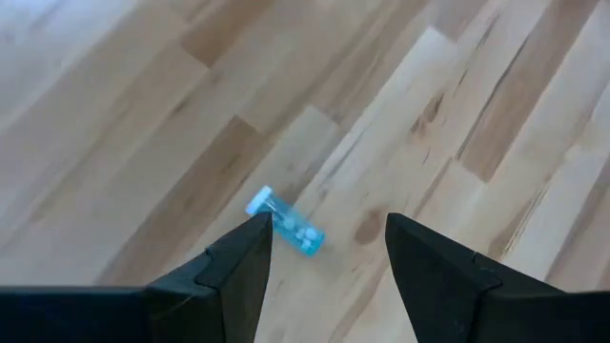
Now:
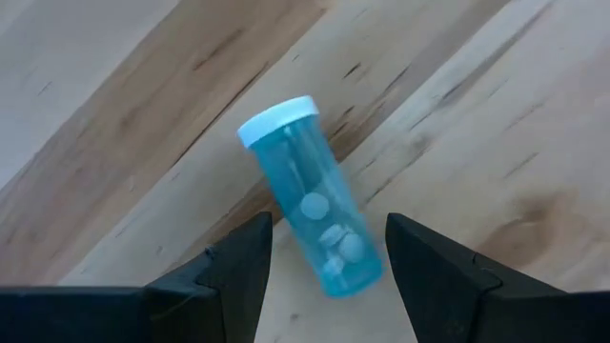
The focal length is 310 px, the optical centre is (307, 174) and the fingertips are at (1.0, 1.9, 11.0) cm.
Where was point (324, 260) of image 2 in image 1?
[301, 243]
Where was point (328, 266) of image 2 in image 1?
[303, 245]
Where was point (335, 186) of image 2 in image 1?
[293, 215]
